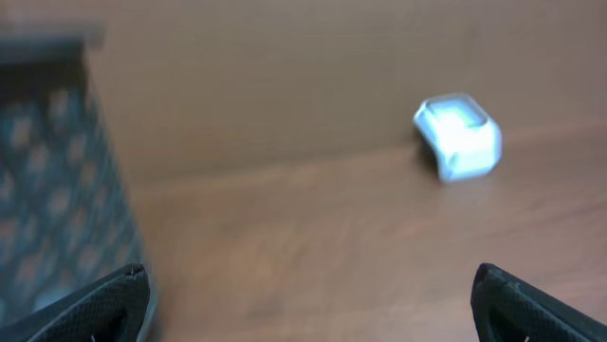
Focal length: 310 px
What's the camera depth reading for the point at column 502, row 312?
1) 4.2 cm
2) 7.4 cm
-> 2) 7.4 cm
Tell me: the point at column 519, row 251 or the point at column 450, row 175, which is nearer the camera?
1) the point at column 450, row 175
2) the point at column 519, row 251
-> 2) the point at column 519, row 251
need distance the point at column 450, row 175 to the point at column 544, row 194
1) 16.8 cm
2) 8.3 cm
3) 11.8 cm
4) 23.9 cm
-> 3) 11.8 cm
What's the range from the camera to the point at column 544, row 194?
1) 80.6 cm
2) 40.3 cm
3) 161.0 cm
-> 2) 40.3 cm
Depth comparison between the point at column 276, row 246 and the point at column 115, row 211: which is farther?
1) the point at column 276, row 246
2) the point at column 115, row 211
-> 1) the point at column 276, row 246
